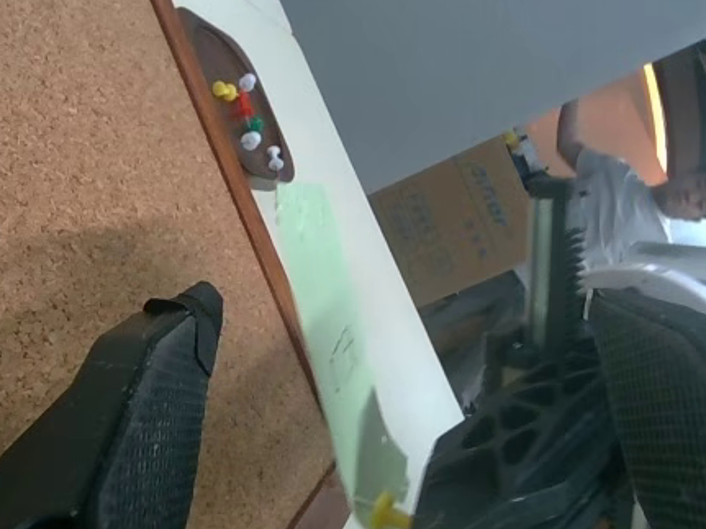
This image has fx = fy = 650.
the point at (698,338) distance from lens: 77 mm.
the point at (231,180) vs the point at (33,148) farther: The point at (231,180).
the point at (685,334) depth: 79 mm.
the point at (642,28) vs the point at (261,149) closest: The point at (261,149).
